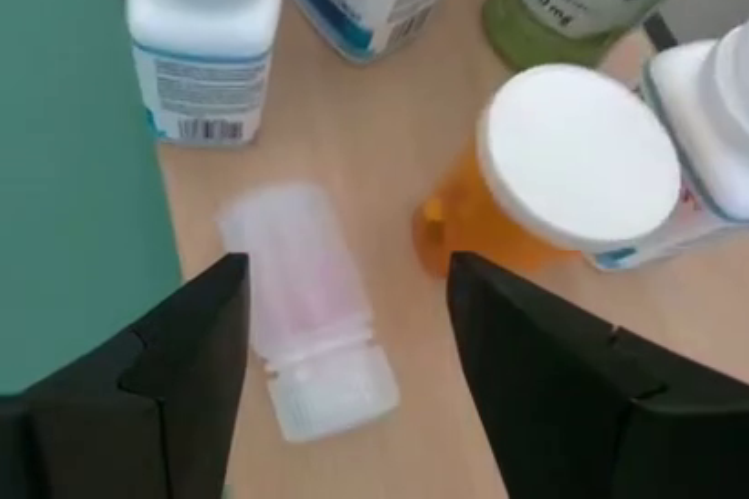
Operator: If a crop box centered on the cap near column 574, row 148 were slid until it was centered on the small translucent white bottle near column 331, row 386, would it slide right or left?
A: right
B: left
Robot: B
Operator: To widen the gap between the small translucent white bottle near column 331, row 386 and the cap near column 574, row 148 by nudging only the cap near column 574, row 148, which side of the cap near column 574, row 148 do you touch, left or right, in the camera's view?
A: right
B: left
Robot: B
